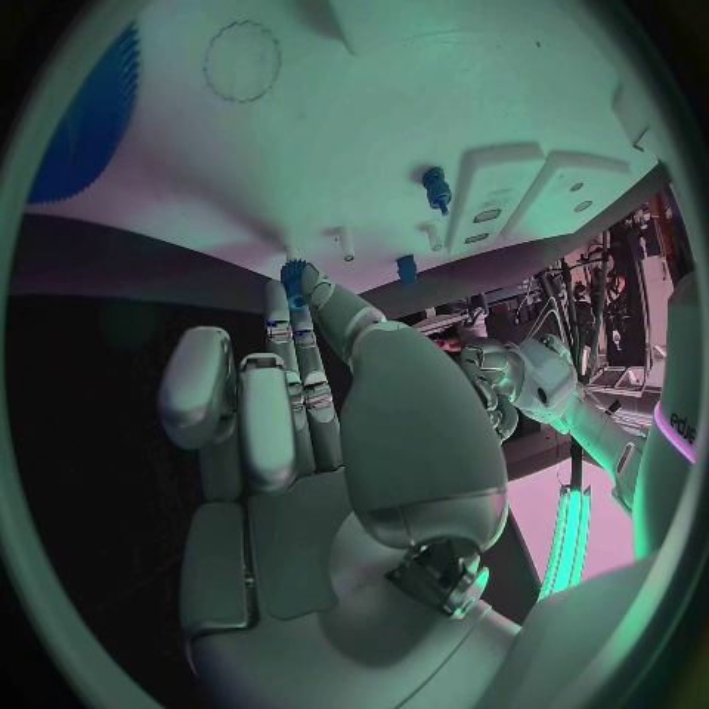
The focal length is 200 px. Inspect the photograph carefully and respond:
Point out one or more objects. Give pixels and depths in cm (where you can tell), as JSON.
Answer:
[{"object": "board", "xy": [370, 133], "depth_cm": 6.5}, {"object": "small toothed blue gear", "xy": [296, 279]}, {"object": "blue stud", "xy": [437, 183], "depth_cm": 9.1}]

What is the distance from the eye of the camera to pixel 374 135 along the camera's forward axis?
0.066m

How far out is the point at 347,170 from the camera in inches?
3.29

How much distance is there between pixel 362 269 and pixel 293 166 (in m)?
0.140

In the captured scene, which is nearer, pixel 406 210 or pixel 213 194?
pixel 213 194

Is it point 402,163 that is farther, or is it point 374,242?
point 374,242

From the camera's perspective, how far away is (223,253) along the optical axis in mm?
110

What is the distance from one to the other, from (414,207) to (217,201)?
123 millimetres

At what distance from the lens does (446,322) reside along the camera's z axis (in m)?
1.396

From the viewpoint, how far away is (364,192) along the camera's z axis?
101mm

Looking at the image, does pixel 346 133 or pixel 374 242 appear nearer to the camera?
pixel 346 133

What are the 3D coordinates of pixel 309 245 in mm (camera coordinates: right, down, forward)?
(-30, -65, 140)

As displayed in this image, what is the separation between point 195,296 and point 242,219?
0.115 metres

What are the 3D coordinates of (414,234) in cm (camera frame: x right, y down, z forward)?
(5.7, -8.5, 15.7)

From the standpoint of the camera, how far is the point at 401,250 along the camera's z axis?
182mm

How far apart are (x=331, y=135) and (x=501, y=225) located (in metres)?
0.169

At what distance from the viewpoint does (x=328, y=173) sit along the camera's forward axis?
0.083 metres

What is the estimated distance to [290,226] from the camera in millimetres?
113
